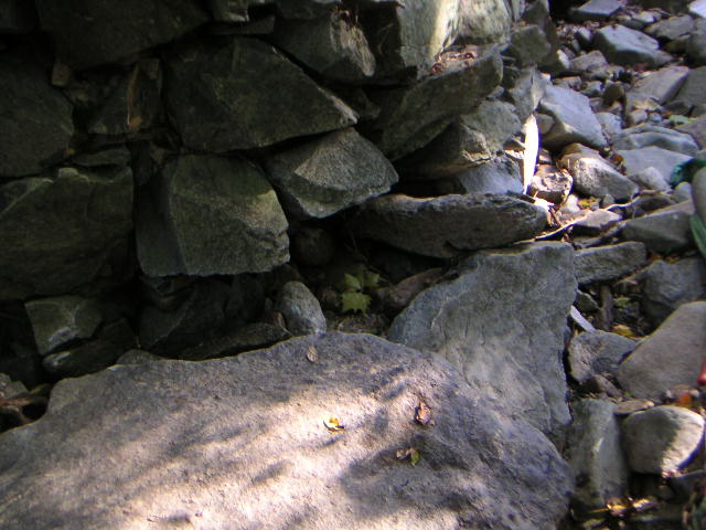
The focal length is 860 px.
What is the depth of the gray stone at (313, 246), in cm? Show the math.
Opposite edges: (291, 246), (335, 246)
Real span ~ 12.4 cm
Span in the image = 335 - 291 = 44 px
Depth = focal length * real span / span in the image = 860 * 12.4 / 44 = 242.4 cm
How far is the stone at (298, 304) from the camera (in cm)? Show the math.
Opposite edges: (298, 281), (298, 335)
Real span ~ 14.0 cm
Span in the image = 335 - 281 = 54 px
Depth = focal length * real span / span in the image = 860 * 14.0 / 54 = 223.0 cm
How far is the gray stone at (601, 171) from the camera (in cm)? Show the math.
Opposite edges: (564, 148), (627, 201)
Real span ~ 32.4 cm
Span in the image = sqrt((627 - 564)**2 + (201 - 148)**2) = 82 px
Depth = focal length * real span / span in the image = 860 * 32.4 / 82 = 339.8 cm
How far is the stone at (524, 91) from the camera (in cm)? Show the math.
Opposite edges: (525, 68), (525, 120)
Real span ~ 23.0 cm
Span in the image = 120 - 68 = 52 px
Depth = focal length * real span / span in the image = 860 * 23.0 / 52 = 380.4 cm
